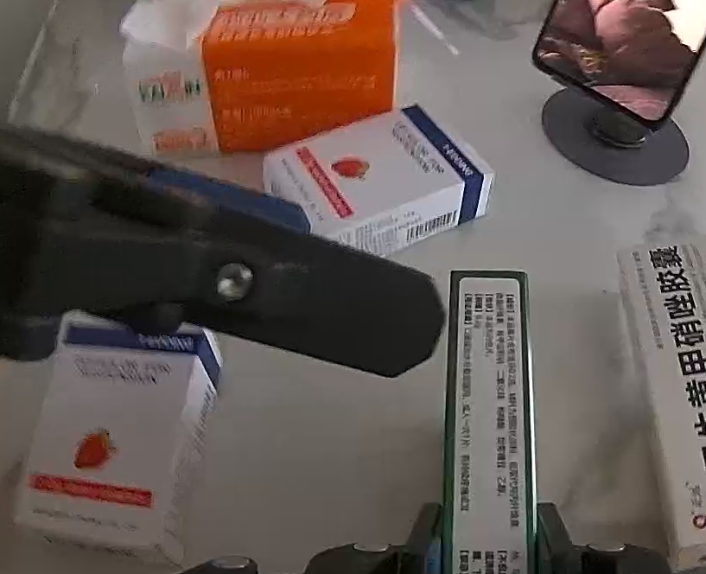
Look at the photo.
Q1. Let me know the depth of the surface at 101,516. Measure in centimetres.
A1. 19.2 centimetres

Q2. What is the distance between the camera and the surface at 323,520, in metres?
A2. 0.218 metres

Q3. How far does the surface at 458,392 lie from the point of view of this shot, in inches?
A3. 5.4 inches

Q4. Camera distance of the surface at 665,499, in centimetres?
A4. 18.5 centimetres

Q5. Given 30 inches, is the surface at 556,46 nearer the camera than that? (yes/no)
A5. Yes

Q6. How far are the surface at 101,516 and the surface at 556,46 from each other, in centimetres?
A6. 28.2 centimetres

